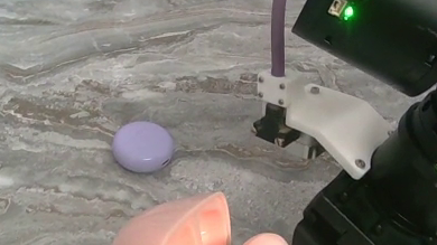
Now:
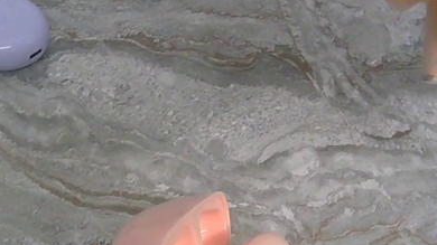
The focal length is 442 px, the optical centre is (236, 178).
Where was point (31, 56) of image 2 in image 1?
[163, 163]
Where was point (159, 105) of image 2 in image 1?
[242, 196]
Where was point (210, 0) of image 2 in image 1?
hidden
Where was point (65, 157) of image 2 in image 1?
hidden
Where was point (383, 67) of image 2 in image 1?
hidden
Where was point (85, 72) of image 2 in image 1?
[194, 172]
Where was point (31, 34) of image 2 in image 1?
[164, 150]
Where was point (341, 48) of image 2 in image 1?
hidden
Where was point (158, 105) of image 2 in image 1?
[241, 196]
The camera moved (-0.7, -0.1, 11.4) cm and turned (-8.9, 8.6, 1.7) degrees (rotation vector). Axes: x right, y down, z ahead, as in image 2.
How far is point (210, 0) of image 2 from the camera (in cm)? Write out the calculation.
Match in image 1: hidden, so can't triangulate
Estimated depth ≈ 31.1 cm
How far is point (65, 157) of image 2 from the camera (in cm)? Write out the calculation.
Match in image 1: hidden, so can't triangulate
Estimated depth ≈ 21.0 cm
